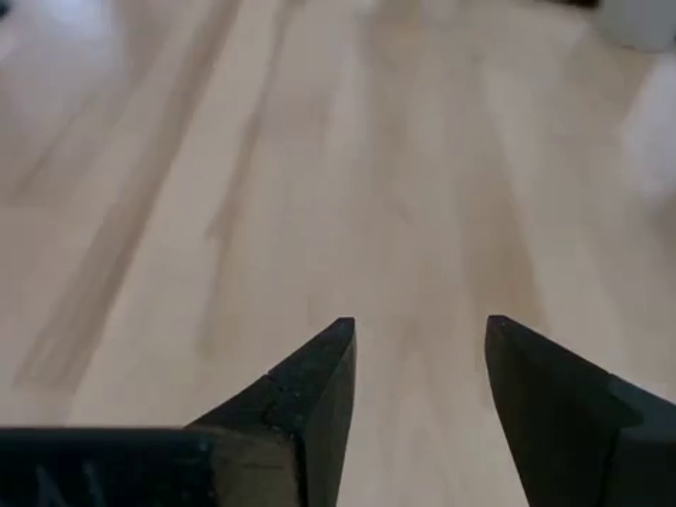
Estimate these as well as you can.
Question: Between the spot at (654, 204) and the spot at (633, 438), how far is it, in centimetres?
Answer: 36.2 cm

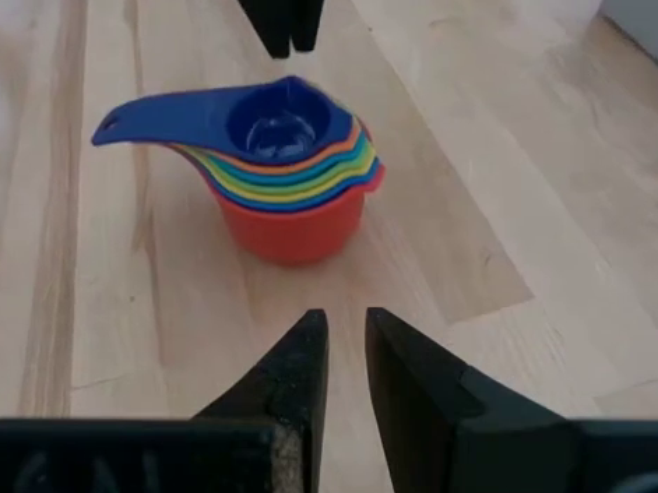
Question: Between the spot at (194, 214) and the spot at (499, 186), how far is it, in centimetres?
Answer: 18.3 cm

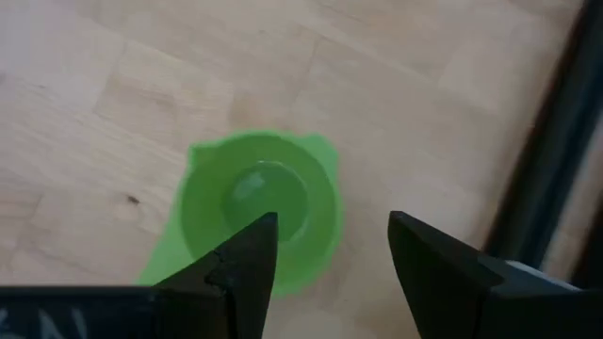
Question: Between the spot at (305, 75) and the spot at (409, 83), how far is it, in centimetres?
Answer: 6.1 cm

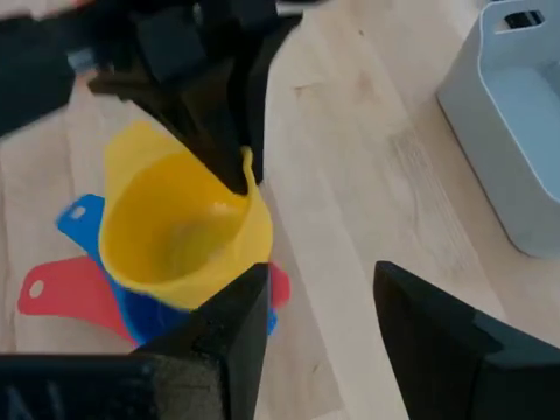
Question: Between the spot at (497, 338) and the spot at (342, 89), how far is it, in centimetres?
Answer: 30.7 cm

